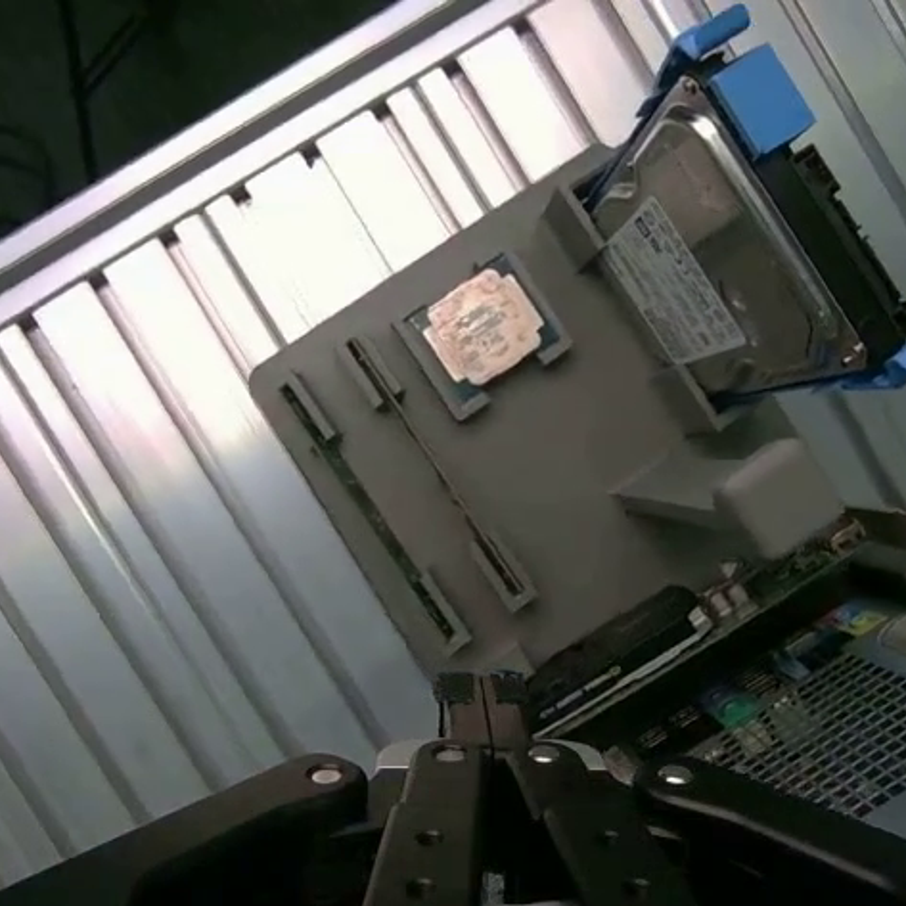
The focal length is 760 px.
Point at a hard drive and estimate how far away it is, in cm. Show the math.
Location: (749, 276)
Edge pixels: (650, 118), (820, 380)
Size in the image = sqrt((820 - 650)^2 + (380 - 118)^2) = 312 px
Real size: about 10.1 cm
Distance from the camera = focal length * real size / size in the image = 760 * 10.1 / 312 = 24.6 cm
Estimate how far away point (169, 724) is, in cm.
36.1
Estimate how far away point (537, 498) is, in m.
0.356
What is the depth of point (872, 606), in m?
0.338
